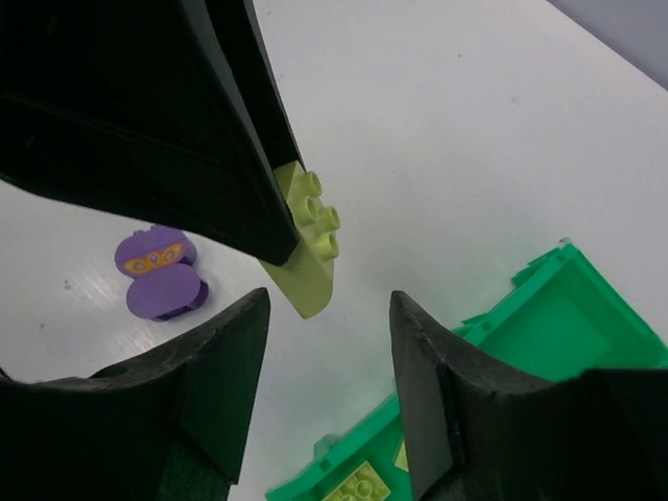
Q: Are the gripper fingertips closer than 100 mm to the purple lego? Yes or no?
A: no
